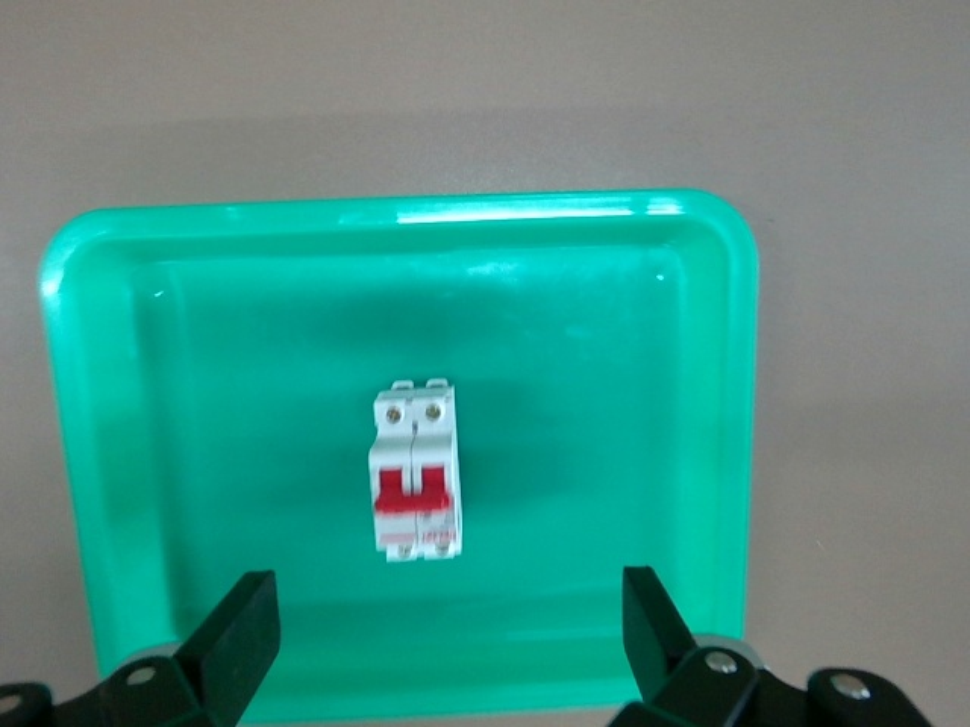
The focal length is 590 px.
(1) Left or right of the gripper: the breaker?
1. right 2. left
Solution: 2
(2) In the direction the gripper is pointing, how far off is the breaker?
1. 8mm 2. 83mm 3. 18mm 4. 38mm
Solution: 2
